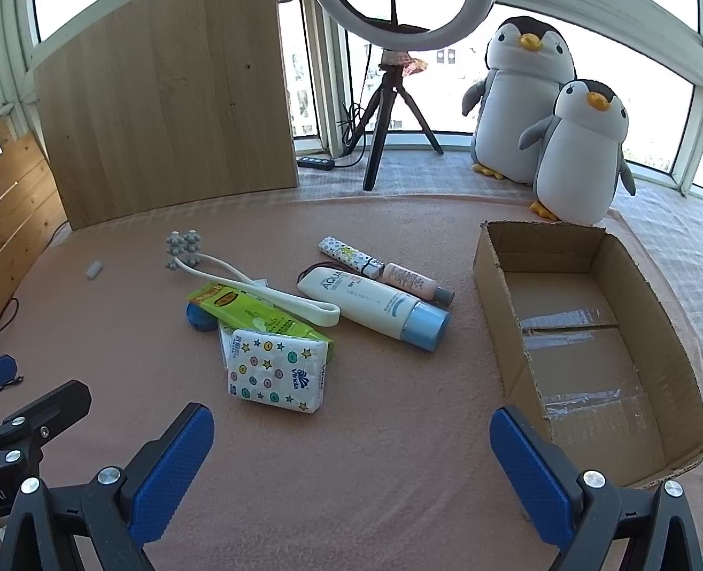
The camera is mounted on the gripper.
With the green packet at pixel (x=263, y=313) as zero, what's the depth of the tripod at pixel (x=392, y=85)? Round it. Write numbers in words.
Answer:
thirteen centimetres
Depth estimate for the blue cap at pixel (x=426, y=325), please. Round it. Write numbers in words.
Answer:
twenty-seven centimetres
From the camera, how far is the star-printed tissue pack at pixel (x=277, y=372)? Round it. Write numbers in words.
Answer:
twenty-four centimetres
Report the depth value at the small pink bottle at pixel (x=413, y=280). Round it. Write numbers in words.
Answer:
thirty-two centimetres
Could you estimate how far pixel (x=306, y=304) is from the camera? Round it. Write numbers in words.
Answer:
twenty-nine centimetres
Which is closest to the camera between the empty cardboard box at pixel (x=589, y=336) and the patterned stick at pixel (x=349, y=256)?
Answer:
the empty cardboard box
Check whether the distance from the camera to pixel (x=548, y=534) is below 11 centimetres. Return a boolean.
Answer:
true
